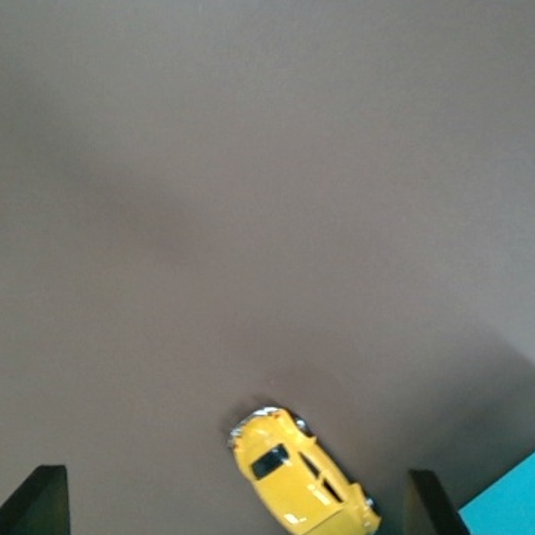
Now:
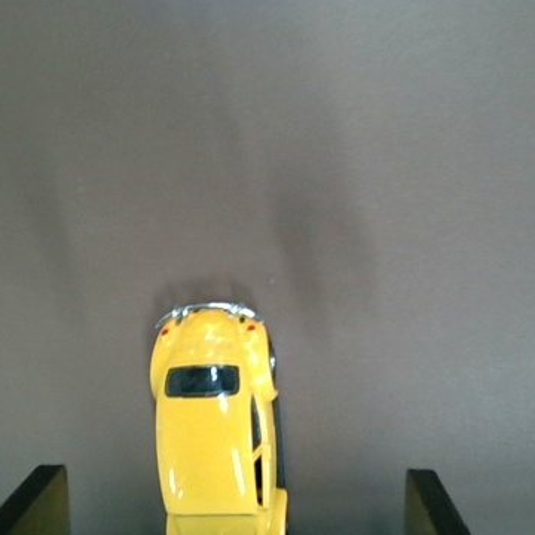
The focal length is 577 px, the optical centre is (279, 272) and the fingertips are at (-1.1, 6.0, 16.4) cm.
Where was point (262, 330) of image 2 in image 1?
[283, 413]
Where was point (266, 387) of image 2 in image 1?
[304, 440]
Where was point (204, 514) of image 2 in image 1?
[317, 525]
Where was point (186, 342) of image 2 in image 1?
[250, 445]
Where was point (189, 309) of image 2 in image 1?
[241, 426]
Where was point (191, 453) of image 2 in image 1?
[290, 499]
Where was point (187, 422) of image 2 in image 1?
[277, 485]
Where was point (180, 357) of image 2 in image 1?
[252, 454]
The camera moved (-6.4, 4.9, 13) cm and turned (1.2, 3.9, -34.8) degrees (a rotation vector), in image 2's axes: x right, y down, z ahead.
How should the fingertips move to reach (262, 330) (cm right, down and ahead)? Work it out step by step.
Same point in image 1: (283, 413)
Lens distortion: small
With the camera's turn undone = (283, 413) rotated by (-1.2, -3.9, 34.8) degrees = (160, 391)
Disparity in x = 160 - 262 = -102 px
Pixels from centre = 160 - 279 = -119 px
Depth = (focal length * move right - pixels from centre * move ahead) / disparity = (577 * (-6.4) - (-119) * 13) / (-102) = (-3692.8 - (-1547)) / (-102) = -2145.8 / (-102) = 21.0 cm
Right of the camera = (x - centre x) * depth / focal length = (262 - 279) * 21.0 / 577 = -0.6 cm
Down from the camera = (y - centre y) * depth / focal length = (330 - 272) * 21.0 / 577 = 2.1 cm
Offset = (right, down, depth) - fingertips = (-0.6, 2.1, 21.0) - (-1.1, 6.0, 16.4) = (0.5, -3.9, 4.6) cm
Would closing now pinch that exact spot? no
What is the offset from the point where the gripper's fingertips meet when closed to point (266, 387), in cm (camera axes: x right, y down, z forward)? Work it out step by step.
Same point in image 1: (304, 440)
Lens distortion: small
With the camera's turn undone = (304, 440) rotated by (-1.2, -3.9, 34.8) degrees = (162, 426)
Disparity in x = 162 - 266 = -104 px
Pixels from centre = 162 - 279 = -117 px
Depth = (focal length * move right - pixels from centre * move ahead) / disparity = (577 * (-6.4) - (-117) * 13) / (-104) = (-3692.8 - (-1521)) / (-104) = -2171.8 / (-104) = 20.9 cm
Right of the camera = (x - centre x) * depth / focal length = (266 - 279) * 20.9 / 577 = -0.5 cm
Down from the camera = (y - centre y) * depth / focal length = (387 - 272) * 20.9 / 577 = 4.2 cm
Offset = (right, down, depth) - fingertips = (-0.5, 4.2, 20.9) - (-1.1, 6.0, 16.4) = (0.6, -1.8, 4.5) cm
Would closing now pinch that exact spot? no
